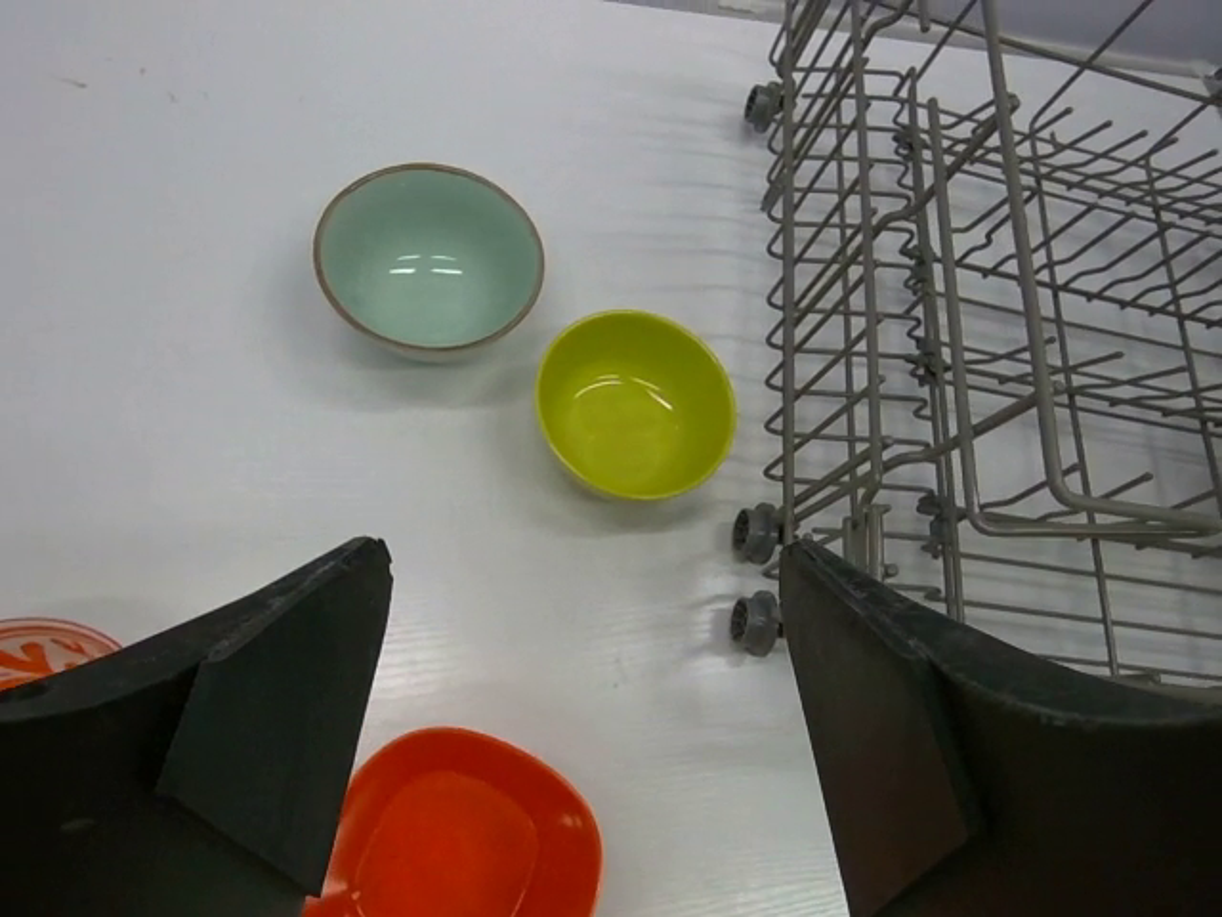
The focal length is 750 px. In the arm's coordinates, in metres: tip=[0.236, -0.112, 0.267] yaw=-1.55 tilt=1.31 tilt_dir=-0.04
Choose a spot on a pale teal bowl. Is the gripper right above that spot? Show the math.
Pale teal bowl: pixel (426, 253)
Where the gripper would land: (493, 701)
Error right in the image ≈ -0.056 m
Error up in the image ≈ 0.246 m
Image right, in the arm's axes = (cos(yaw), sin(yaw)) = (cos(-1.55), sin(-1.55)) = (0.021, -1.000)
Image up, in the arm's axes = (-sin(yaw), cos(yaw)) = (1.000, 0.021)
Move = error right × image right + error up × image up = -0.056 × (0.021, -1.000) + 0.246 × (1.000, 0.021) = (0.245, 0.061) m
Target = tip + move = (0.236, -0.112) + (0.245, 0.061) = (0.481, -0.051) m
Length of the move = √(0.245² + 0.061²) = 0.252 m
Lined up (within 0.02 m)? 0.252 ≥ 0.02, so no
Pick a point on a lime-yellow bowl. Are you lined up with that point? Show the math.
Lime-yellow bowl: pixel (634, 400)
Where the gripper would land: (493, 701)
Error right in the image ≈ 0.075 m
Error up in the image ≈ 0.175 m
Image right, in the arm's axes = (cos(yaw), sin(yaw)) = (cos(-1.55), sin(-1.55)) = (0.021, -1.000)
Image up, in the arm's axes = (-sin(yaw), cos(yaw)) = (1.000, 0.021)
Move = error right × image right + error up × image up = 0.075 × (0.021, -1.000) + 0.175 × (1.000, 0.021) = (0.177, -0.071) m
Target = tip + move = (0.236, -0.112) + (0.177, -0.071) = (0.413, -0.183) m
Length of the move = √(0.177² + (-0.071)²) = 0.191 m
Lined up (within 0.02 m)? 0.191 ≥ 0.02, so no
